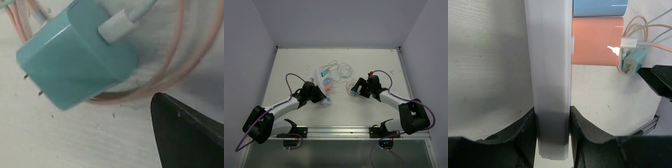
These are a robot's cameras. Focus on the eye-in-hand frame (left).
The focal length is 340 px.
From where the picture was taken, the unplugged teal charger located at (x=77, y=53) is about 14.8cm away.
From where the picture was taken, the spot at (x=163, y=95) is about 14.2cm away.
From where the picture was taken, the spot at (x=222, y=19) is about 14.4cm away.
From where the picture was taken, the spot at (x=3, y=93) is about 23.3cm away.
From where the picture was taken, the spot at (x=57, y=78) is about 15.7cm away.
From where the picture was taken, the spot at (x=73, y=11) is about 14.7cm away.
